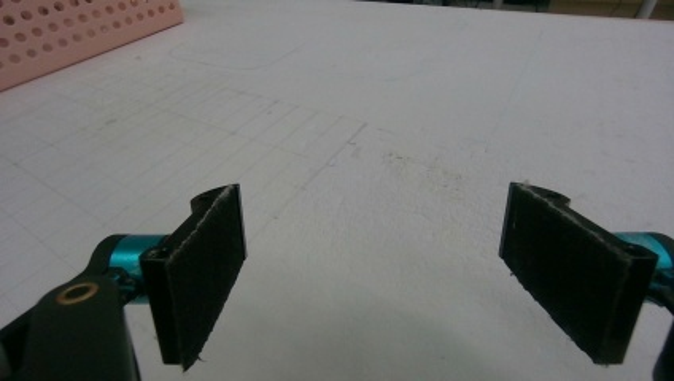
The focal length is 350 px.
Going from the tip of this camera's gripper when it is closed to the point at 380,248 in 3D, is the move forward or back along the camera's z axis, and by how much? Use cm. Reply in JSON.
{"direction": "forward", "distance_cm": 4.1}

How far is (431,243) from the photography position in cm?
15.3

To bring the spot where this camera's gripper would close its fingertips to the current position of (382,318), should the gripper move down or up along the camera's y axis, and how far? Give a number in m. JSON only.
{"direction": "down", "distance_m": 0.042}

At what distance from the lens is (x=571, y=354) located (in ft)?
0.37

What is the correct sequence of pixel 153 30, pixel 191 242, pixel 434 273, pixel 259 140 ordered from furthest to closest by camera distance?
pixel 153 30, pixel 259 140, pixel 434 273, pixel 191 242

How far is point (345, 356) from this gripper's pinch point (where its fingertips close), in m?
0.05

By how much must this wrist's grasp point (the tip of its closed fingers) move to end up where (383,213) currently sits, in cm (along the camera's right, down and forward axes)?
(1.4, 0.5, 5.6)

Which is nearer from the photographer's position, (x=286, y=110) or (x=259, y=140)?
(x=259, y=140)

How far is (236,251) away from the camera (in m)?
0.10

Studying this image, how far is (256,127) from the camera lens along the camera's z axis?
0.784ft

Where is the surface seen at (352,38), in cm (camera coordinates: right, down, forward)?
(1.6, -15.4, 35.1)

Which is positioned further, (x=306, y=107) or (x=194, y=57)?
(x=194, y=57)

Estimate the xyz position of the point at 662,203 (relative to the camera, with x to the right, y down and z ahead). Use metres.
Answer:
(0.150, 0.006, 0.158)

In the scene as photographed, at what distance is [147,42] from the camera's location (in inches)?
16.10

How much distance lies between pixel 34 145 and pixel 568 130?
0.36 meters

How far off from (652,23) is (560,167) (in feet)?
0.84

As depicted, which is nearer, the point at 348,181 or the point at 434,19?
the point at 348,181

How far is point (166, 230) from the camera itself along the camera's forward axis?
0.17 metres

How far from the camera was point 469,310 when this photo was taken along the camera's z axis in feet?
0.42

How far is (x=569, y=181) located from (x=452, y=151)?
60 millimetres

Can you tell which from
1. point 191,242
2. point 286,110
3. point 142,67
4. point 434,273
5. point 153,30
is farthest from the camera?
point 153,30

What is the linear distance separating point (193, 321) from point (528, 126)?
0.706 feet

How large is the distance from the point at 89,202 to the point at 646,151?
309 millimetres

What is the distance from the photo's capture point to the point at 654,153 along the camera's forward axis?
184 millimetres

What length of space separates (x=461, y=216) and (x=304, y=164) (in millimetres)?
92

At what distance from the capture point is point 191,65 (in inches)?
13.31

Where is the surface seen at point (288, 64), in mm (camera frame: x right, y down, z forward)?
(-44, -116, 318)
